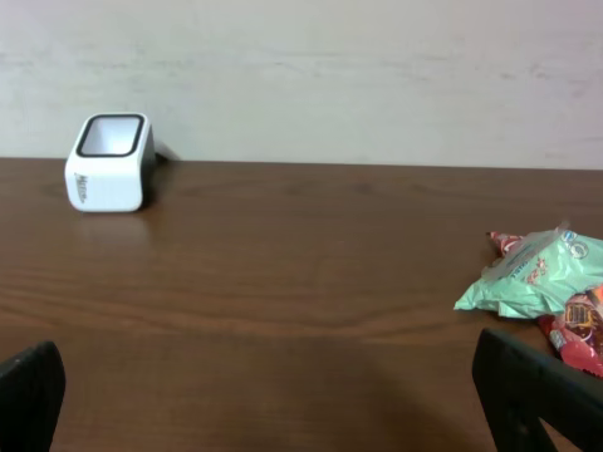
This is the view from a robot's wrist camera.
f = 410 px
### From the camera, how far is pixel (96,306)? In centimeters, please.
Approximately 33.3 cm.

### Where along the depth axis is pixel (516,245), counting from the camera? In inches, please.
Depth: 15.0 in.

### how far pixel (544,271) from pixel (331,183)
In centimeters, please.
Somewhere around 27.6 cm.

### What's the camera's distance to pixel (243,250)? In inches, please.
Roughly 16.3 in from the viewpoint.

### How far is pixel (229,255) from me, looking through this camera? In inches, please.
Looks like 16.0 in.

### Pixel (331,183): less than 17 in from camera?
no

